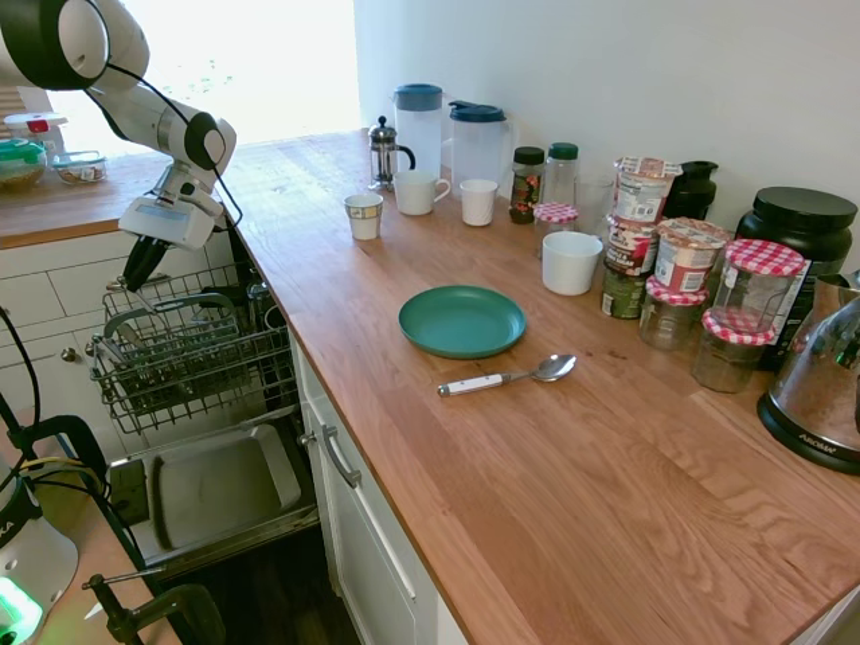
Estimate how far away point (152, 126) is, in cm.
84.6
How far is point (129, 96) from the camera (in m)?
0.842
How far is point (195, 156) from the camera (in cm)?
87.2
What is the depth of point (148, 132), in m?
0.851
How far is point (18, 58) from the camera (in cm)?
46.8
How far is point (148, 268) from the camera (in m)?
0.913
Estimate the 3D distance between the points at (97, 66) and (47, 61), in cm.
4.7
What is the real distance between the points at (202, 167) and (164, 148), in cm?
6.4
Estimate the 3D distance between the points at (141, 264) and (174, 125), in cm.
24.0
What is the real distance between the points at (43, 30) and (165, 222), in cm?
47.6
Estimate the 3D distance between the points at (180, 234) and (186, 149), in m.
0.138
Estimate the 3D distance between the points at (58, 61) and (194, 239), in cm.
42.6
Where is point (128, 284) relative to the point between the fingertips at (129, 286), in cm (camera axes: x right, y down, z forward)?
0.6, -0.4, -1.4
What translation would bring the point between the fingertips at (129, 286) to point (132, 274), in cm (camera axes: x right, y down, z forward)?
1.0, -2.0, -0.9
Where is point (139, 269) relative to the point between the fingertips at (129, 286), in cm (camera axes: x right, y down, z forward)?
2.2, -2.9, -0.9
